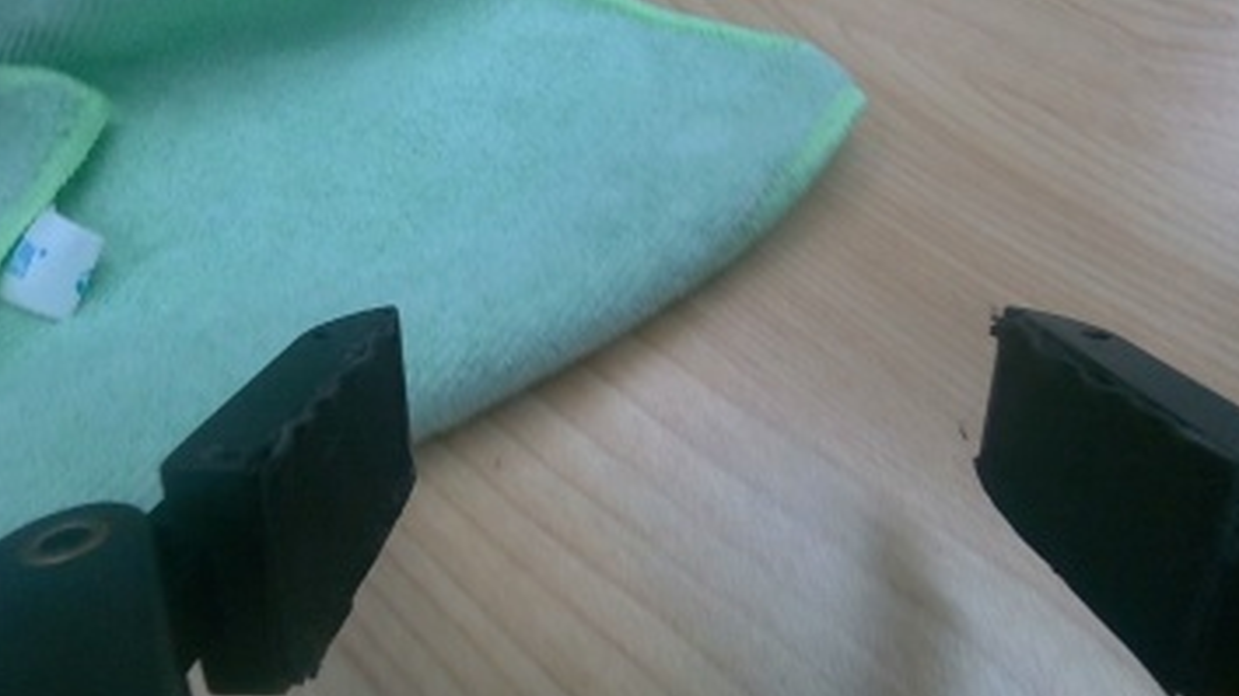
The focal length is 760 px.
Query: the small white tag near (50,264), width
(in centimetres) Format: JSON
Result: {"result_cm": 1.7}
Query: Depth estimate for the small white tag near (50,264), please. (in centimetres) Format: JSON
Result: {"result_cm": 16.0}
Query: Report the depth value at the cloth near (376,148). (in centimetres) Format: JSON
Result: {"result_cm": 17.9}
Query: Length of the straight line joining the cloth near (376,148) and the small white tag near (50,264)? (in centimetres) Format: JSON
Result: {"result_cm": 7.2}
